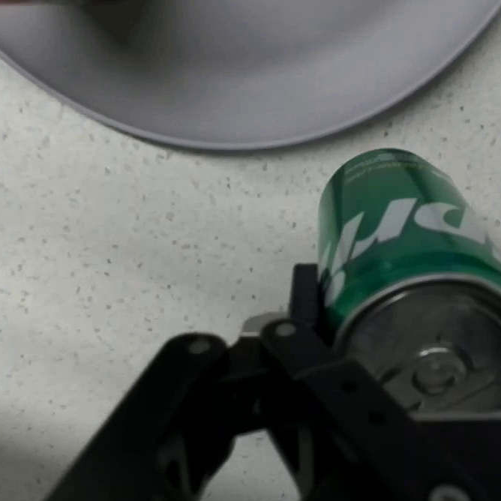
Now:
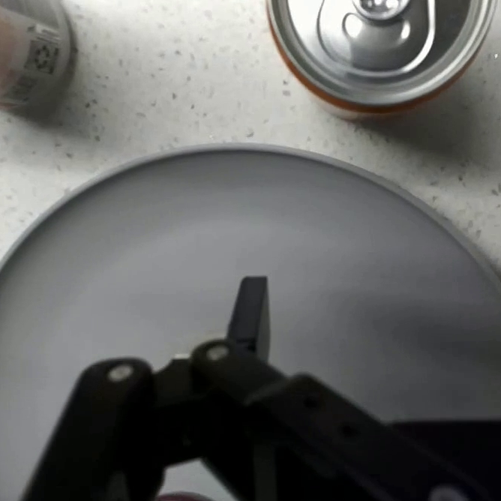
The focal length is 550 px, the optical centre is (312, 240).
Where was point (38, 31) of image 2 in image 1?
out of view
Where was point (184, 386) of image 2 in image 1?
on the gripper
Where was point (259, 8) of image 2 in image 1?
out of view
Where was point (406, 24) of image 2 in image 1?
out of view
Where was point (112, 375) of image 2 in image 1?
on the gripper
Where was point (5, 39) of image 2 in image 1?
out of view
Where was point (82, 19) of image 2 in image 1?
out of view
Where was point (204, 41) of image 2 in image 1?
out of view
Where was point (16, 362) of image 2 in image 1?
out of view
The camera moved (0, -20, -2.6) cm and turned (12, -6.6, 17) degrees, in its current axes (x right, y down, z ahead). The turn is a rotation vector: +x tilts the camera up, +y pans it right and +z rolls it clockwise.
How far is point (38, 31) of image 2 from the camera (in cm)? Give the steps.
In image 1: out of view, so can't triangulate
Depth ≈ 20.4 cm
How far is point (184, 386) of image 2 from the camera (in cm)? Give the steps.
In image 1: it moves with the camera, so can't triangulate
Depth ≈ 11.4 cm
